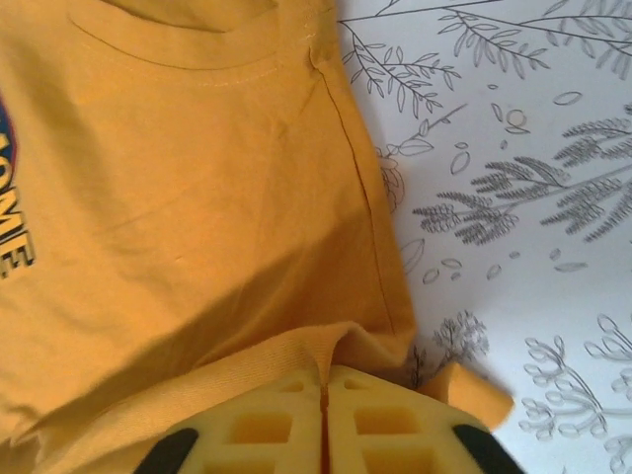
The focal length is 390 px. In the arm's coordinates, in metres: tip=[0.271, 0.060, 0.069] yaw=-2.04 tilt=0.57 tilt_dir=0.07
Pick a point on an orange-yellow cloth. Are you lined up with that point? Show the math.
Orange-yellow cloth: pixel (457, 387)
Going straight down, the gripper lands at: (349, 355)
Offset right in the image ≈ 0.031 m
Offset up in the image ≈ -0.015 m
Image right, in the arm's axes = (cos(yaw), sin(yaw)) = (cos(-2.04), sin(-2.04)) = (-0.452, -0.892)
Image up, in the arm's axes = (-sin(yaw), cos(yaw)) = (0.892, -0.452)
Move = offset right × image right + offset up × image up = 0.031 × (-0.452, -0.892) + (-0.015) × (0.892, -0.452) = (-0.027, -0.021) m
Goal = tip + move = (0.271, 0.060) + (-0.027, -0.021) = (0.244, 0.039) m
Distance to move = √((-0.027)² + (-0.021)²) = 0.034 m
Lined up (within 0.02 m)? 0.034 ≥ 0.02, so no
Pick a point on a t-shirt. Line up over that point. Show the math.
T-shirt: pixel (198, 247)
Going straight down, the gripper lands at: (349, 355)
Offset right in the image ≈ -0.073 m
Offset up in the image ≈ 0.035 m
Image right, in the arm's axes = (cos(yaw), sin(yaw)) = (cos(-2.04), sin(-2.04)) = (-0.452, -0.892)
Image up, in the arm's axes = (-sin(yaw), cos(yaw)) = (0.892, -0.452)
Move = offset right × image right + offset up × image up = -0.073 × (-0.452, -0.892) + 0.035 × (0.892, -0.452) = (0.064, 0.049) m
Goal = tip + move = (0.271, 0.060) + (0.064, 0.049) = (0.335, 0.109) m
Distance to move = √(0.064² + 0.049²) = 0.081 m
Already lined up (within 0.02 m)? 0.081 ≥ 0.02, so no
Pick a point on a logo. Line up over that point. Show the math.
Logo: pixel (16, 244)
Going straight down, the gripper lands at: (349, 355)
Offset right in the image ≈ -0.181 m
Offset up in the image ≈ 0.038 m
Image right, in the arm's axes = (cos(yaw), sin(yaw)) = (cos(-2.04), sin(-2.04)) = (-0.452, -0.892)
Image up, in the arm's axes = (-sin(yaw), cos(yaw)) = (0.892, -0.452)
Move = offset right × image right + offset up × image up = -0.181 × (-0.452, -0.892) + 0.038 × (0.892, -0.452) = (0.116, 0.144) m
Goal = tip + move = (0.271, 0.060) + (0.116, 0.144) = (0.387, 0.204) m
Distance to move = √(0.116² + 0.144²) = 0.185 m
Already lined up (within 0.02 m)? 0.185 ≥ 0.02, so no
